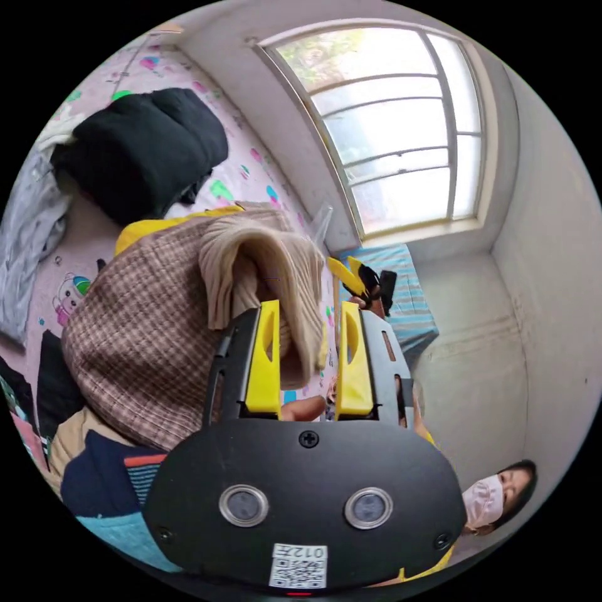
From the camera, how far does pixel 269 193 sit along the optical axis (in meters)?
1.307

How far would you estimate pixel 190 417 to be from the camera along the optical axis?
0.196 meters

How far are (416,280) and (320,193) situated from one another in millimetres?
1609

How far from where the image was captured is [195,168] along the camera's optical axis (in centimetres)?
43.9

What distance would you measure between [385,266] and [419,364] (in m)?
1.531

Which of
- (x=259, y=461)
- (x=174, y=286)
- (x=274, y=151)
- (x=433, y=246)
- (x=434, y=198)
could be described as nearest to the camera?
(x=259, y=461)

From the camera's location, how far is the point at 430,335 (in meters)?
1.670

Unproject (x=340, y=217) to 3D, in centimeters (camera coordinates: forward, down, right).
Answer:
(214.5, -116.0, 51.3)

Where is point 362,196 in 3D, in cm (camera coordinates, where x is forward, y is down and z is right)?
(204.9, -147.4, 81.3)

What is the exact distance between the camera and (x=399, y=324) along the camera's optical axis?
6.055 ft

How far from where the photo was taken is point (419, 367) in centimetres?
218.3

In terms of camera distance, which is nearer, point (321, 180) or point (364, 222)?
point (321, 180)

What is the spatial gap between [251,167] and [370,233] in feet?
6.903

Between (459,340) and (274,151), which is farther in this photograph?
(459,340)

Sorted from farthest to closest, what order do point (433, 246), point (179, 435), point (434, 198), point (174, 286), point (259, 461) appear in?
point (433, 246)
point (434, 198)
point (174, 286)
point (179, 435)
point (259, 461)

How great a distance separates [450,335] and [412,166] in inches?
95.27

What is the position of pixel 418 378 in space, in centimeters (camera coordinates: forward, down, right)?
(211.5, 106.3, 169.9)

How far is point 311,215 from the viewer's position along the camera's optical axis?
2.140 m

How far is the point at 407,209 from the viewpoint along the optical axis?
2.083 metres

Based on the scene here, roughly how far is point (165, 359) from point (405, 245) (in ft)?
9.022

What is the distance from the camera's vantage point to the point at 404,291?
6.515ft

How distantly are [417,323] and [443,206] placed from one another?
5.998ft

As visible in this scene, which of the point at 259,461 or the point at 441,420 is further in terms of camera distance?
the point at 441,420
